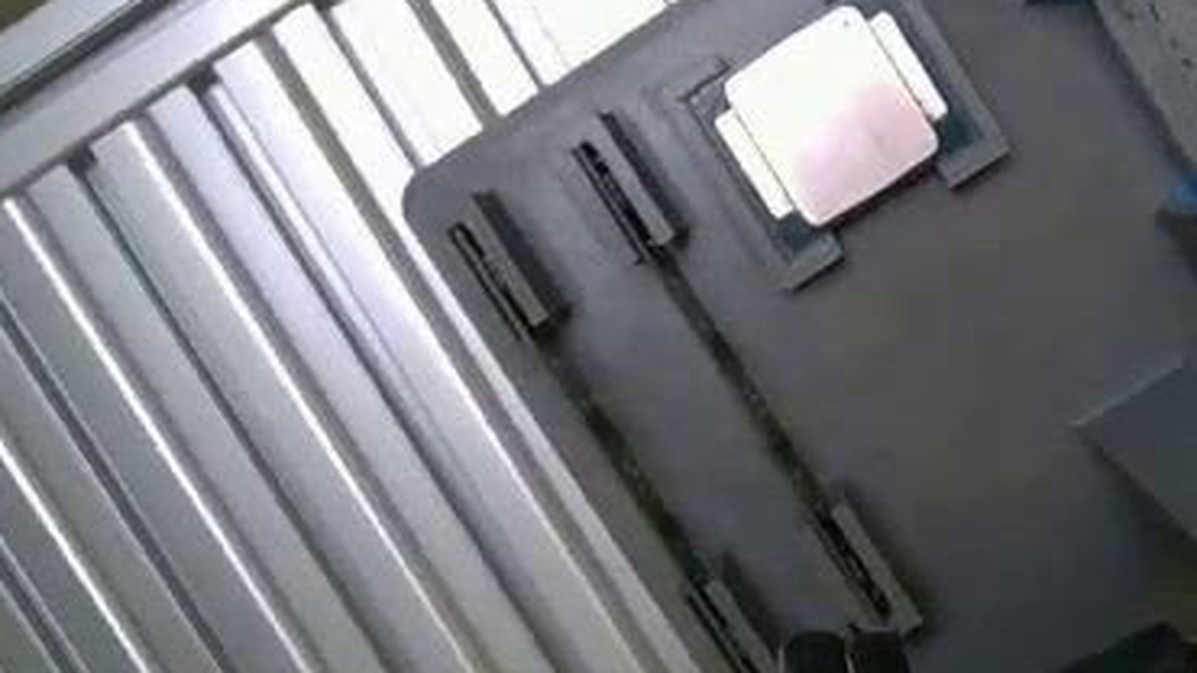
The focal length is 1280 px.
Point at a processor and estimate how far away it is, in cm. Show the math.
Location: (836, 118)
Edge pixels: (746, 173), (905, 68)
Span in the image = √((905 − 746)² + (173 − 68)²) = 191 px
Actual span ≈ 4.5 cm
Distance = focal length × actual span / span in the image = 1280 × 4.5 / 191 = 30.2 cm
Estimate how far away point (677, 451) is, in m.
0.325
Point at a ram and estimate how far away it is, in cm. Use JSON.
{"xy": [755, 399], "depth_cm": 32.1}
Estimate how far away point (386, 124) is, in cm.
33.1
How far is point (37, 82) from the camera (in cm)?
33.8
